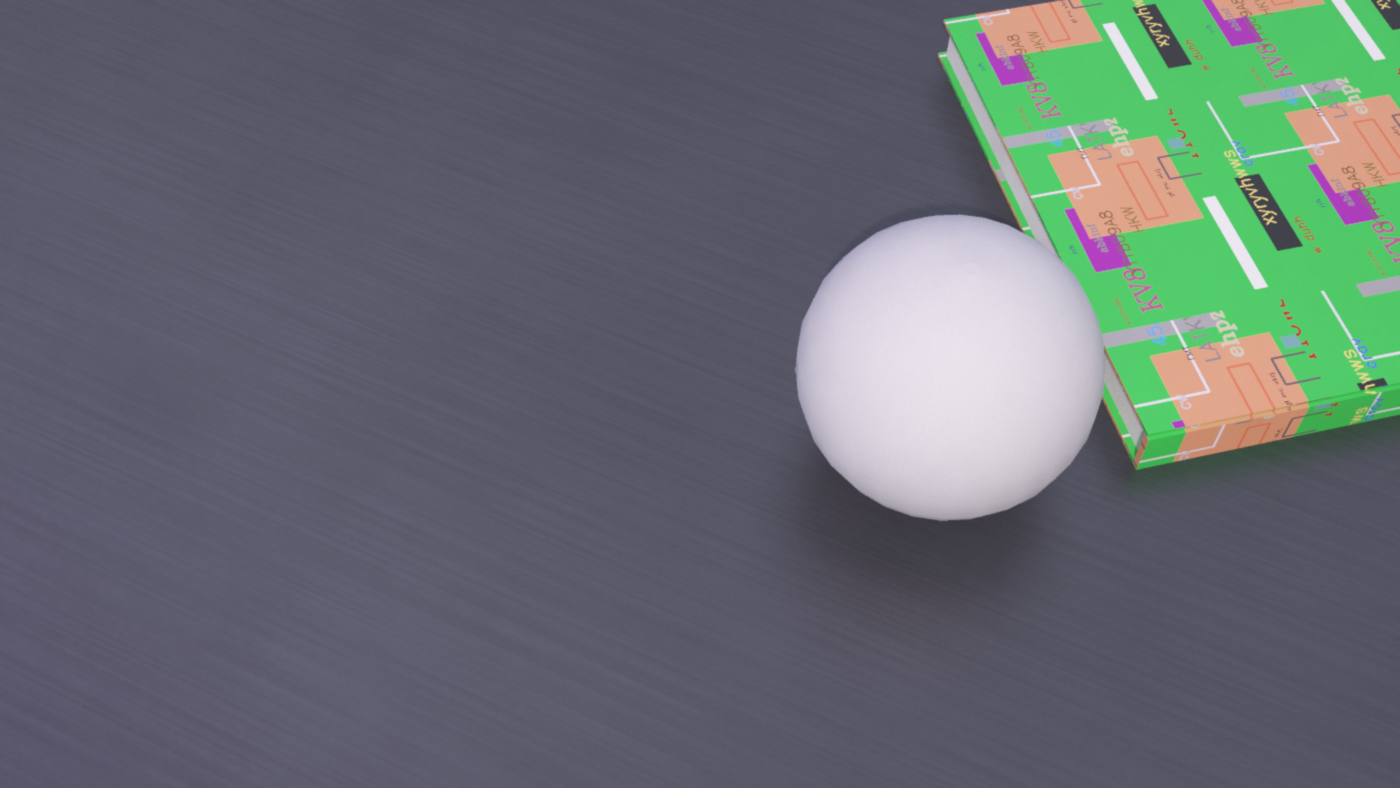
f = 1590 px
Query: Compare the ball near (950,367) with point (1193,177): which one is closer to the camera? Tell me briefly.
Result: The ball near (950,367) is in front.
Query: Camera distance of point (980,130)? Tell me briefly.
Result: Approximately 0.437 m.
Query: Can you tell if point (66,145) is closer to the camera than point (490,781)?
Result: no
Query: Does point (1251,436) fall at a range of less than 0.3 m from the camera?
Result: no
